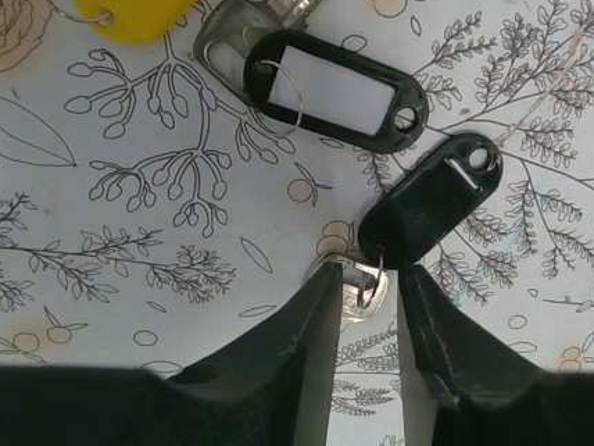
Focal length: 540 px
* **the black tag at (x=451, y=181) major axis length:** 49 mm
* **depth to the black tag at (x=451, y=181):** 152 mm
